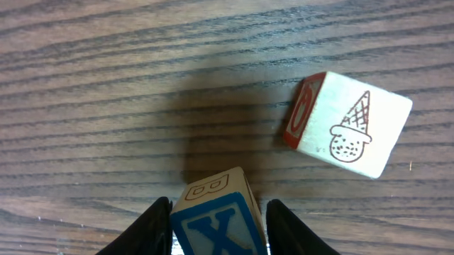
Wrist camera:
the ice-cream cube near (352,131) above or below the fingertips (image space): above
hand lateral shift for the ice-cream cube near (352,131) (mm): 43 to the right
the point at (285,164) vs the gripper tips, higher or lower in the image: higher
